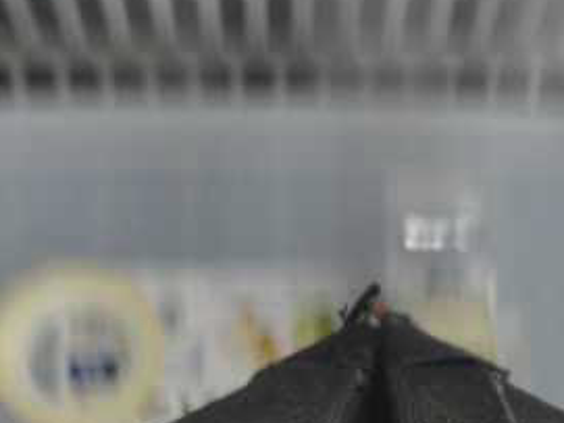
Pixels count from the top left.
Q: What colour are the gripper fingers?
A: Black or dark grey.
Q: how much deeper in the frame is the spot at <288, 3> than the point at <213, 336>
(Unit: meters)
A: 0.091
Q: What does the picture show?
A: A very blurry close view of a grey surface with a slatted strip along the top, a round yellowish shape and patterned patches at the lower left, and dark gripper fingers at the bottom.
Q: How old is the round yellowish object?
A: Can't tell from the photo.
